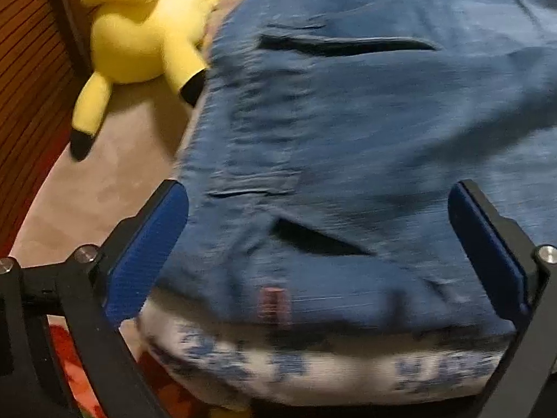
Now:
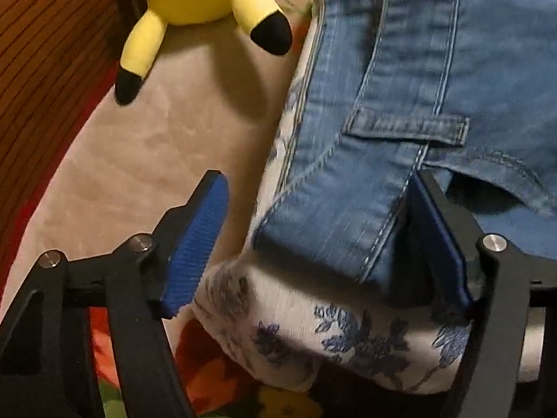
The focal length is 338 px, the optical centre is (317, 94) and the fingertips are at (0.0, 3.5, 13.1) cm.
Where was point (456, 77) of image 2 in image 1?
[304, 141]
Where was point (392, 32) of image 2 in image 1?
[251, 105]
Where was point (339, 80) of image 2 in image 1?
[212, 149]
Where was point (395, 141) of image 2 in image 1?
[242, 195]
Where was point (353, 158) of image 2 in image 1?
[211, 212]
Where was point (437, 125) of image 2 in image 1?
[271, 179]
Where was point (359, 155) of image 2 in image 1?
[216, 209]
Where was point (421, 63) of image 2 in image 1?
[272, 131]
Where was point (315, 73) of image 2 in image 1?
[194, 144]
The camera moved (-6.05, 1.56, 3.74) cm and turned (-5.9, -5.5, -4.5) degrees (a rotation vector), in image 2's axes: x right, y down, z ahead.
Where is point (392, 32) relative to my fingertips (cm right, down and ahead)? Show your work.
Match in image 1: (251, 105)
Lens distortion: small
Corrected for the turn = (251, 105) rotated by (5.9, 5.5, 4.5) degrees = (285, 66)
Disparity in x = 285 − 392 = -107 px
Pixels from centre = 285 − 317 = -32 px
Depth = (focal length × move right − pixels from centre × move ahead) / disparity = (338 × (-6.05) − (-32) × 3.74) / (-107) = (-2044.9 − (-119.68)) / (-107) = -1925.22 / (-107) = 18.0 cm
Right of the camera ≈ 4.1 cm
Down from the camera ≈ -3.4 cm
From the fingertips = (right, down, depth) − fingertips = (4.1, -3.4, 18.0) − (0.0, 3.5, 13.1) = (4.1, -6.9, 4.9) cm
Between the fingers? no
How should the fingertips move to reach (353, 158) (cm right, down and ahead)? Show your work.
Match in image 1: (211, 212)
Lens distortion: too large to triangulate
Depth by eye ≈ 13.8 cm
Right of the camera = (x − centre x) × depth / focal length = (353 − 317) × 13.8 / 338 = 1.5 cm
Down from the camera = (y − centre y) × depth / focal length = (158 − 94) × 13.8 / 338 = 2.6 cm
From the fingertips = (right, down, depth) − fingertips = (1.5, 2.6, 13.8) − (0.0, 3.5, 13.1) = (1.5, -0.9, 0.7) cm
Between the fingers? maybe
